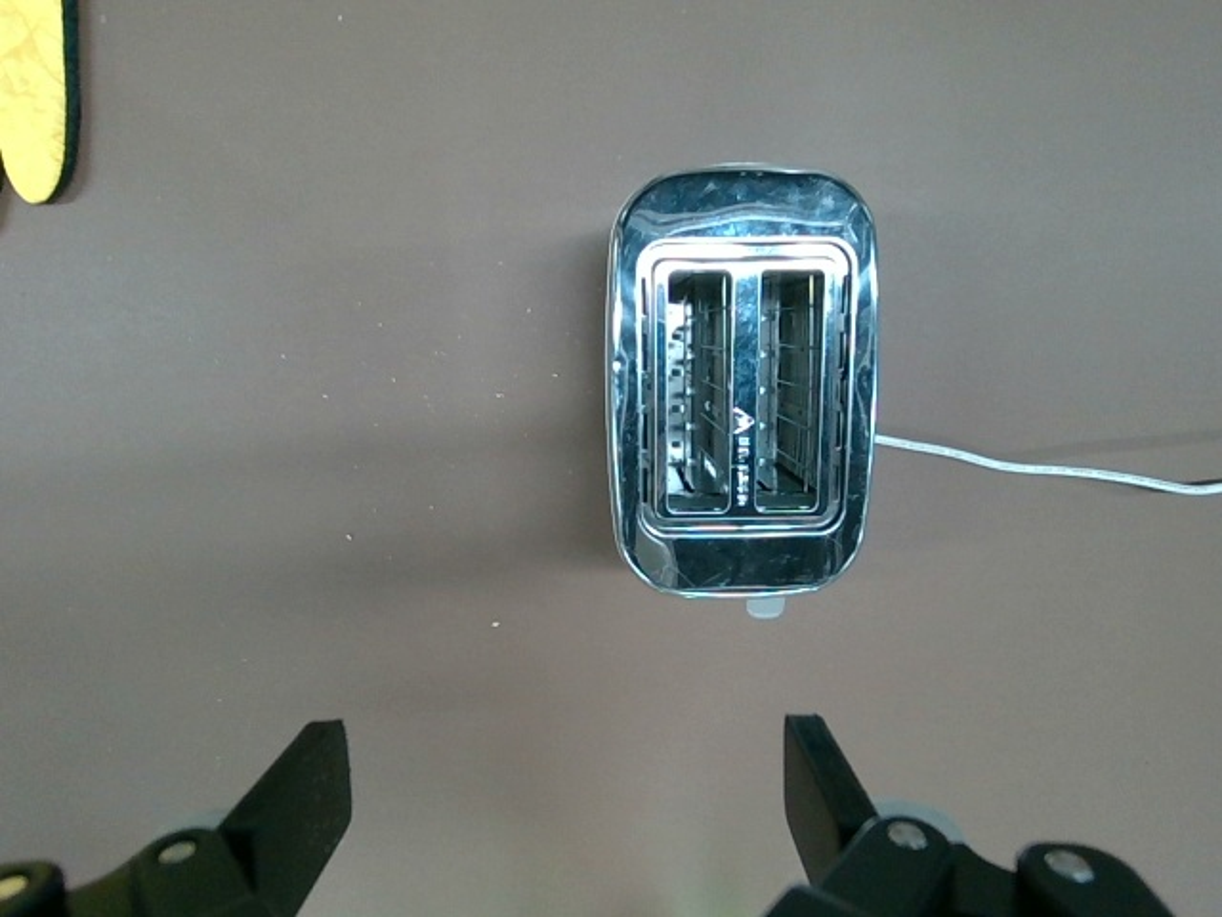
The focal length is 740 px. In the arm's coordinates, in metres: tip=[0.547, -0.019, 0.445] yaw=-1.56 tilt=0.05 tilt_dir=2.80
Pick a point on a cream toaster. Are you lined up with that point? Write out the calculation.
Cream toaster: pixel (745, 383)
Going straight down, the gripper lands at: (605, 447)
Error right in the image ≈ 0.084 m
Error up in the image ≈ 0.061 m
Image right, in the arm's axes = (cos(yaw), sin(yaw)) = (cos(-1.56), sin(-1.56)) = (0.011, -1.000)
Image up, in the arm's axes = (-sin(yaw), cos(yaw)) = (1.000, 0.011)
Move = error right · image right + error up · image up = 0.084 · (0.011, -1.000) + 0.061 · (1.000, 0.011) = (0.062, -0.083) m
Target = tip + move = (0.547, -0.019) + (0.062, -0.083) = (0.609, -0.102) m
Length of the move = √(0.062² + (-0.083)²) = 0.104 m
Lined up (within 0.02 m)? 0.104 ≥ 0.02, so no
